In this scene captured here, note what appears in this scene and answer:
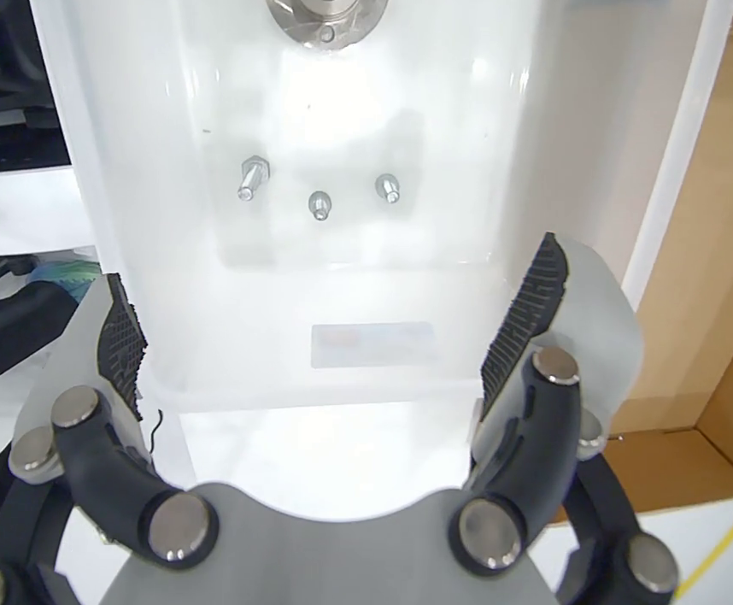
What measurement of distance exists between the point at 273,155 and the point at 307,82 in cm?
4.1

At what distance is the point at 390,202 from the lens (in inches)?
8.24

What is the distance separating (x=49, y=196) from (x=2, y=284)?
54.1 centimetres

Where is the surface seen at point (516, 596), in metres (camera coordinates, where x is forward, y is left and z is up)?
(0.057, -0.019, -0.038)

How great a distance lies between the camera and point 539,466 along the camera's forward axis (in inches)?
2.86

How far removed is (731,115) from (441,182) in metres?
0.175

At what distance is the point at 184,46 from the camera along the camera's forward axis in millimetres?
174

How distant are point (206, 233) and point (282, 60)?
0.341 ft

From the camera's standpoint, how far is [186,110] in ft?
0.622

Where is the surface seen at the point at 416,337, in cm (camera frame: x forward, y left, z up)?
(20.8, -2.3, -1.7)

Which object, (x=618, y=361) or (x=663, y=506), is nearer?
(x=618, y=361)

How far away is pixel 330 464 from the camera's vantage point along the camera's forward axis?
1.167 ft

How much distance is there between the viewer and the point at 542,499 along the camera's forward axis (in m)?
0.070

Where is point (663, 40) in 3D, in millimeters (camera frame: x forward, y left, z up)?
(122, -97, 84)

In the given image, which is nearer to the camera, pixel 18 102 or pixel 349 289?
pixel 349 289

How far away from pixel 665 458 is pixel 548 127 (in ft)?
0.991

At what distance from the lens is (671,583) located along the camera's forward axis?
0.067 meters

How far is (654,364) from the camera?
1.063 ft

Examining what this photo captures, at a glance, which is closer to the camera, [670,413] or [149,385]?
[149,385]

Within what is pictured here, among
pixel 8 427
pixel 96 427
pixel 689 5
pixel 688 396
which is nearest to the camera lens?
pixel 96 427

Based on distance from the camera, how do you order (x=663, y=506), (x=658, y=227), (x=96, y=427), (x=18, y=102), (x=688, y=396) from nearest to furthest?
(x=96, y=427)
(x=658, y=227)
(x=663, y=506)
(x=688, y=396)
(x=18, y=102)

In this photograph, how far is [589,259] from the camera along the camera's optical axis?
10.2 cm

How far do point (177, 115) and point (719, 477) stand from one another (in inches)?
18.18
